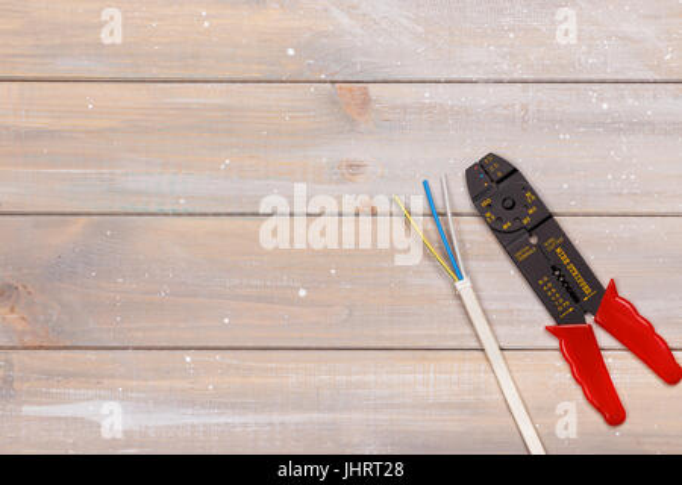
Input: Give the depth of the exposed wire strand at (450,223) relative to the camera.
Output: It's 65.7 cm away.
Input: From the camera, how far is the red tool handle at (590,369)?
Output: The red tool handle at (590,369) sits about 64.9 cm away.
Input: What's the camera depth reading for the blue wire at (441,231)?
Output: I'd say 65.7 cm.
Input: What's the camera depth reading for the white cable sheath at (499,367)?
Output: It's about 65.2 cm away.
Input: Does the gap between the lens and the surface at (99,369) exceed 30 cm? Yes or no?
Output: Yes
